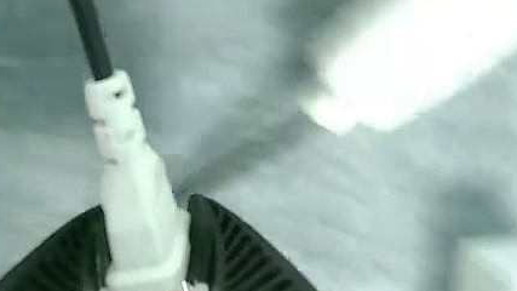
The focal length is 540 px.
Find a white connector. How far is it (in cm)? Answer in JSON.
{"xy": [148, 229], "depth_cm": 10.9}
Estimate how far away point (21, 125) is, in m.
0.14
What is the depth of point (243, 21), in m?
0.14
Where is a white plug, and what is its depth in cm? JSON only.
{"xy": [513, 284], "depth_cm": 13.5}
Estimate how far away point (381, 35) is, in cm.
13.4
